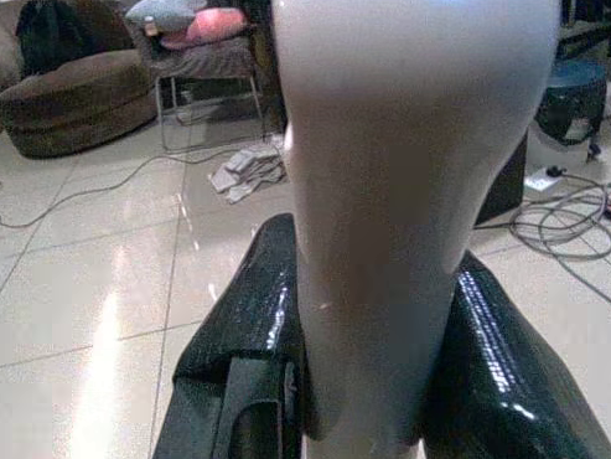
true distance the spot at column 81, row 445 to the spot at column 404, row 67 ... 108.8 centimeters.
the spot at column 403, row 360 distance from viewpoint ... 6.2 centimeters.
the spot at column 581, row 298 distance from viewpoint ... 102.4 centimeters.
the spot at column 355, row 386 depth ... 6.6 centimeters.
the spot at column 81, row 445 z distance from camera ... 96.0 centimeters.
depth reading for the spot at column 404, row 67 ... 5.4 centimeters.
